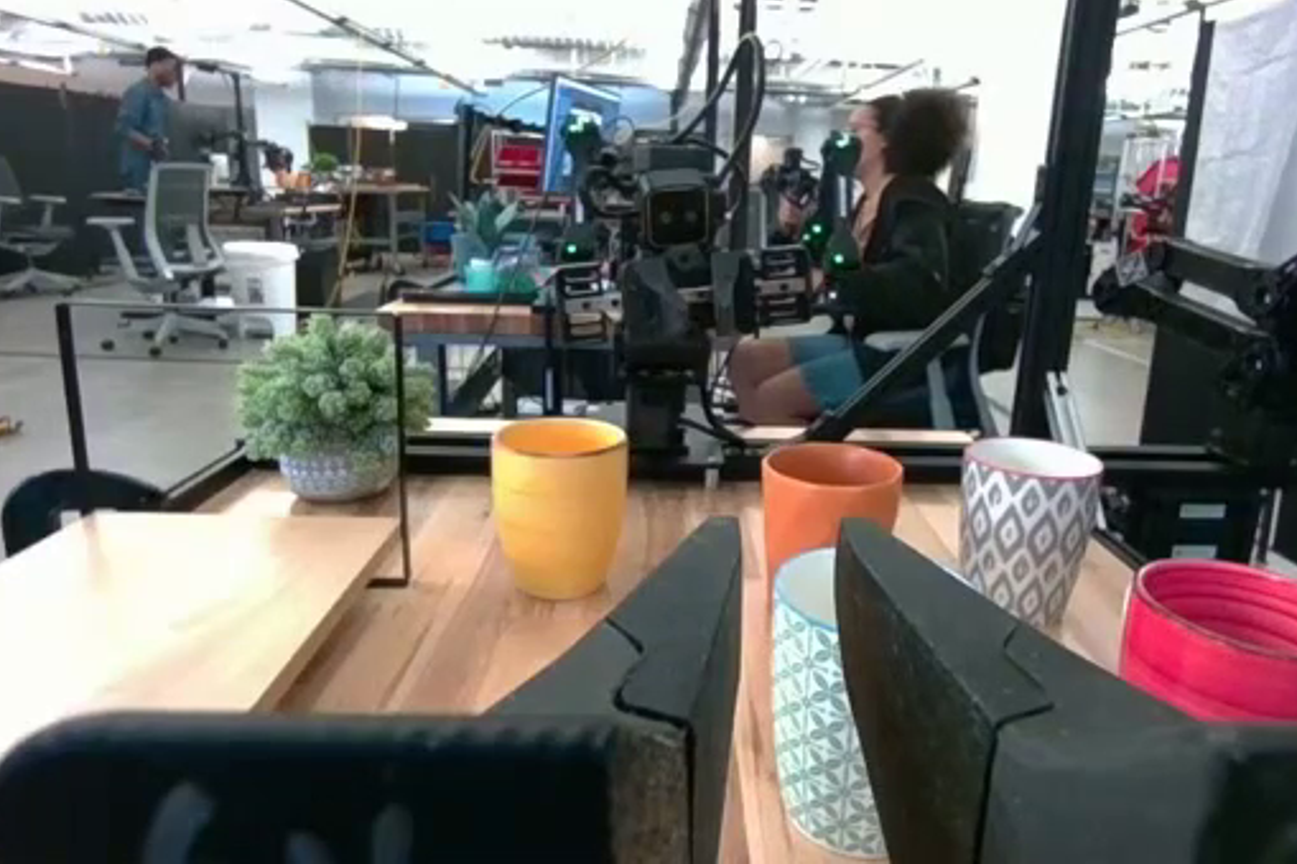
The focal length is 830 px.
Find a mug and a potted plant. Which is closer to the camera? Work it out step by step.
Mug: pixel (1033, 480), depth ≈ 49.5 cm
Potted plant: pixel (319, 396), depth ≈ 61.5 cm
Depths: 49.5 < 61.5
Closer: mug
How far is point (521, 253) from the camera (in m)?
2.09
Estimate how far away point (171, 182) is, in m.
4.58
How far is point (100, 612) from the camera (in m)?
0.40
